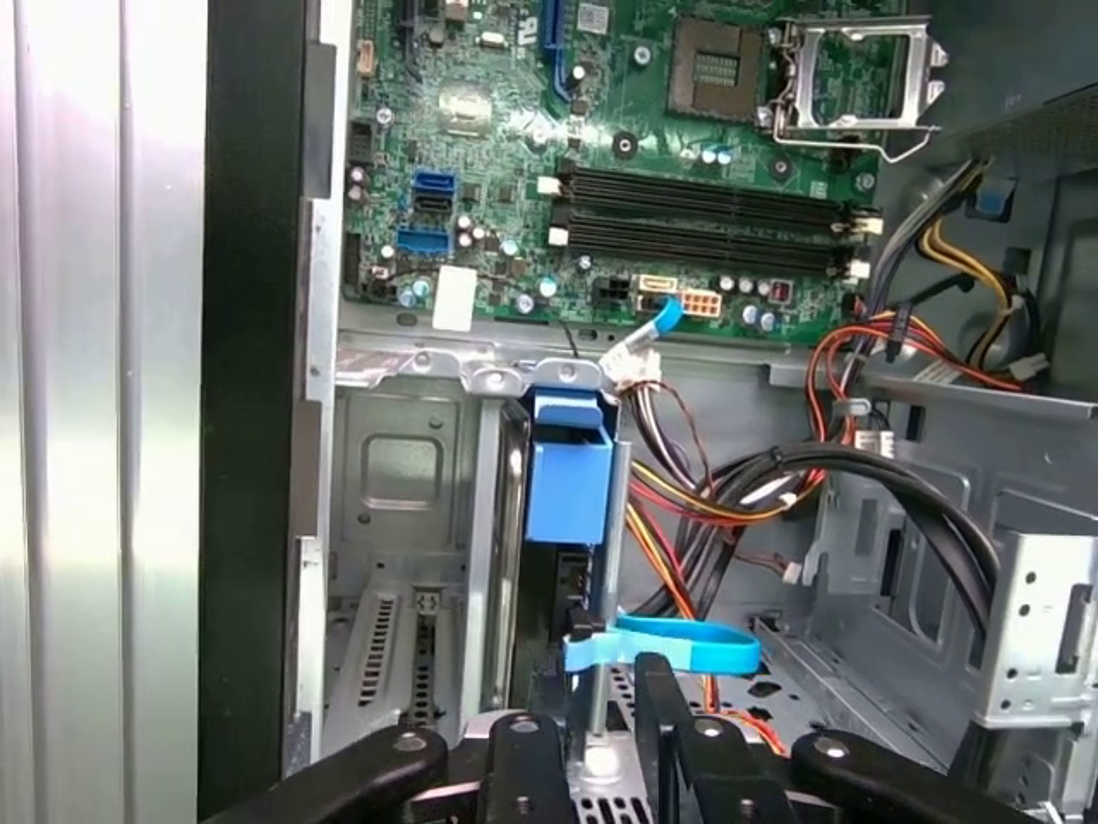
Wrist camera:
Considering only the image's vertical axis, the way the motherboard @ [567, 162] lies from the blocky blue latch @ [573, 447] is up.
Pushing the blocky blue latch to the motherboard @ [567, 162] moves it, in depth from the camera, farther
